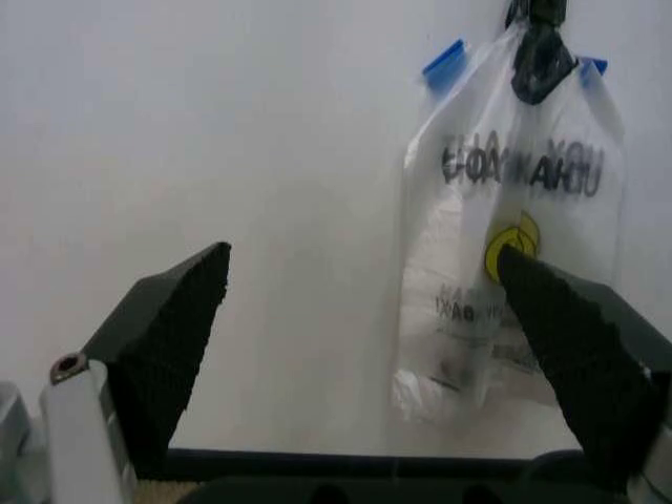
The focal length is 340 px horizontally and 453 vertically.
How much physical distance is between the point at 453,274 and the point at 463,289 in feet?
0.062

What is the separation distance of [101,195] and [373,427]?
0.484 meters

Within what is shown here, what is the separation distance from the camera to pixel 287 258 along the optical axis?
491 mm

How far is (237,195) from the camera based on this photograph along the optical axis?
467mm

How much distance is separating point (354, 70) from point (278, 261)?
8.62 inches

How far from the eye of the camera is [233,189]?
1.524ft

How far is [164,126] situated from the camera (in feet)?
1.447

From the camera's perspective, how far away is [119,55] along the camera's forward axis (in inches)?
16.45

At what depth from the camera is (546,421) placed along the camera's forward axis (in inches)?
22.68

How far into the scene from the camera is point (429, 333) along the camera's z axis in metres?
0.453

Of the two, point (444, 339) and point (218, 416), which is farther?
point (218, 416)

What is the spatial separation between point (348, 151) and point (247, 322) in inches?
9.51

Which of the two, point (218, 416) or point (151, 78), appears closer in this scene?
point (151, 78)

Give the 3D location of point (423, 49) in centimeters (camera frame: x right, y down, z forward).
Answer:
(11.3, -19.2, 42.7)

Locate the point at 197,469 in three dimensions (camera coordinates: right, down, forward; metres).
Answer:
(-0.230, 0.274, 0.576)

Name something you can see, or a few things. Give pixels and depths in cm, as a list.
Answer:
- garbage bag (473, 210): 42.7 cm

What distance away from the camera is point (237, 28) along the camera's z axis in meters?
0.415

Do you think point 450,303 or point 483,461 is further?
point 483,461
